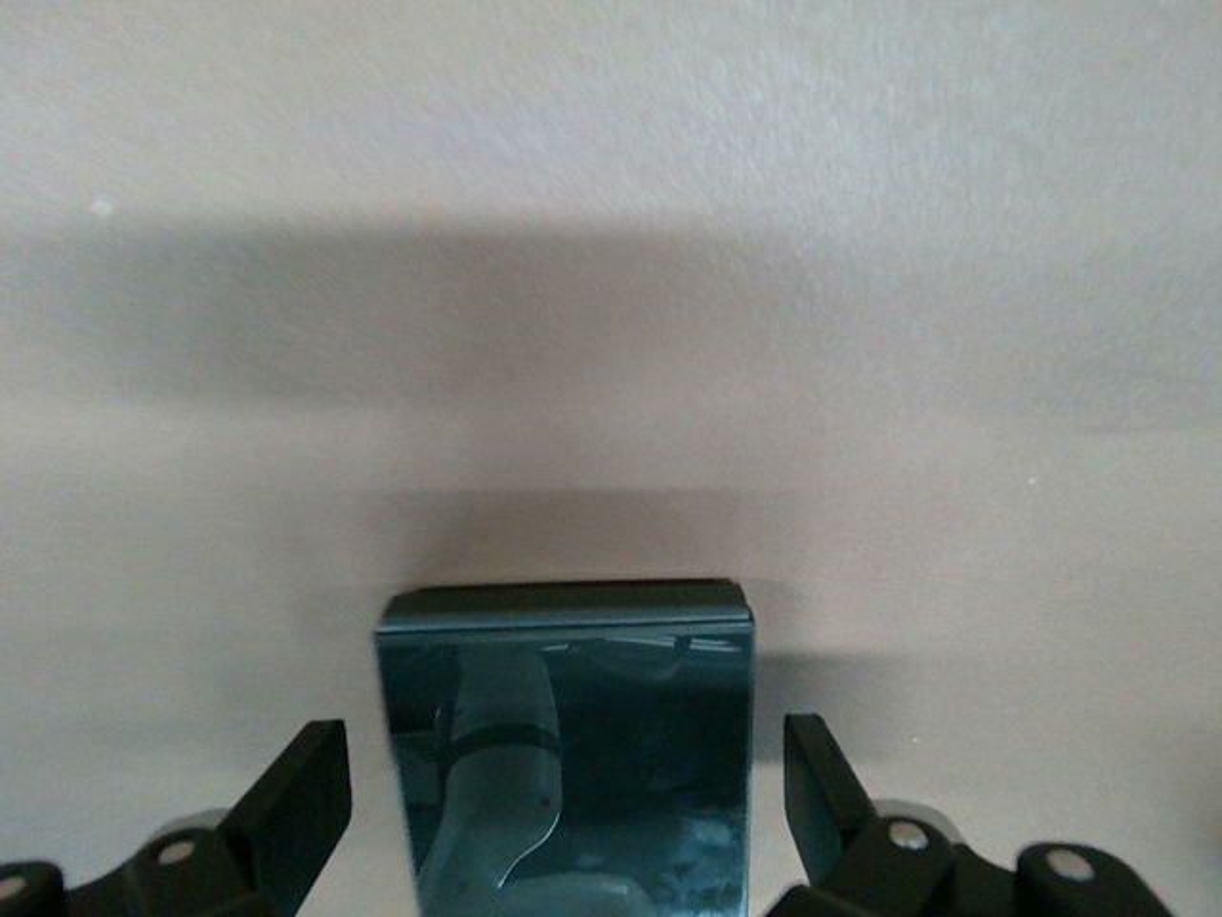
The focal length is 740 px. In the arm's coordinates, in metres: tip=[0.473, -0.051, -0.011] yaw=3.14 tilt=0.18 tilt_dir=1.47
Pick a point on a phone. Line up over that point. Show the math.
Phone: at (566, 746)
Going straight down, the gripper lands at: (567, 730)
Gap right in the image: about 0.002 m
Gap up in the image: about 0.013 m, ignoring height (the point only appears below the landing spot because of the viewpoint)
Image right, in the arm's axes = (cos(yaw), sin(yaw)) = (cos(3.14), sin(3.14)) = (-1.000, 0.002)
Image up, in the arm's axes = (-sin(yaw), cos(yaw)) = (-0.002, -1.000)
Move = gap right * image right + gap up * image up = 0.002 * (-1.000, 0.002) + 0.013 * (-0.002, -1.000) = (-0.002, -0.013) m
Goal = tip + move = (0.473, -0.051) + (-0.002, -0.013) = (0.471, -0.064) m
Length of the move = sqrt((-0.002)^2 + (-0.013)^2) = 0.013 m
Already lined up (within 0.02 m)? 0.013 < 0.02, so yes
